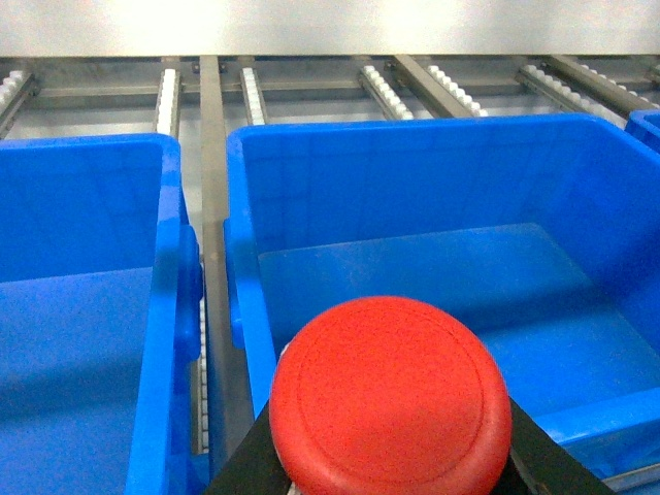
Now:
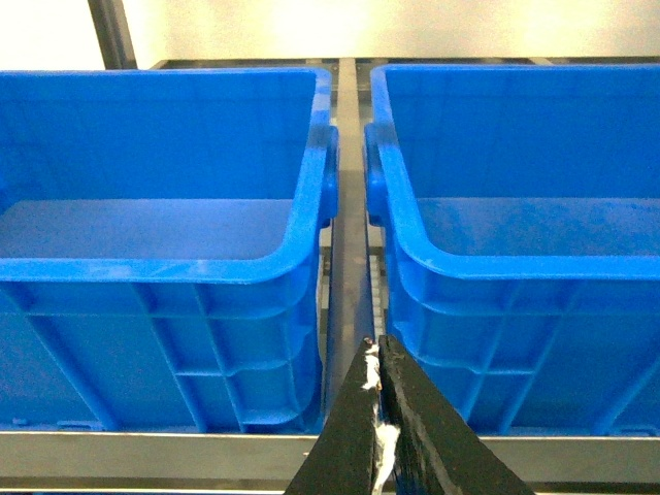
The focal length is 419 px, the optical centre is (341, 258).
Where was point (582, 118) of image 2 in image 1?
[443, 166]
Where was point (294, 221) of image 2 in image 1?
[139, 436]
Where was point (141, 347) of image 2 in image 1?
out of view
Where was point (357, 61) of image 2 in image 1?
[220, 59]
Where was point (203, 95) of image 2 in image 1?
[19, 173]
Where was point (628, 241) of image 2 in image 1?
[489, 276]
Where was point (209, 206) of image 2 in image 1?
[55, 287]
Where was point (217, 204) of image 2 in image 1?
[64, 283]
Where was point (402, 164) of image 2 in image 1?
[262, 310]
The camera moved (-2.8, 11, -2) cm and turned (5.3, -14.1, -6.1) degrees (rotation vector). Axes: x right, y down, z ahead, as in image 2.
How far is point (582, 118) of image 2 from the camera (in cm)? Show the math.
In image 1: (443, 166)
Lens distortion: small
Without the rotation = (443, 166) rotated by (-5.3, 14.1, 6.1) degrees = (567, 217)
Disparity in y = 217 - 118 = 99 px
Pixels from centre = 217 - 258 = -41 px
Depth = (focal length × move down - pixels from centre × move ahead) / disparity = (419 × 11 - (-41) × (-2)) / 99 = (4609 - 82) / 99 = 4527 / 99 = 45.7 cm
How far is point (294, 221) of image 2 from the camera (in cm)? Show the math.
In image 1: (139, 436)
Lens distortion: small
Without the rotation = (139, 436) rotated by (-5.3, 14.1, 6.1) degrees = (231, 449)
Disparity in y = 449 - 221 = 228 px
Pixels from centre = 449 - 258 = 191 px
Depth = (focal length × move down - pixels from centre × move ahead) / disparity = (419 × 11 - 191 × (-2)) / 228 = (4609 - (-382)) / 228 = 4991 / 228 = 21.9 cm
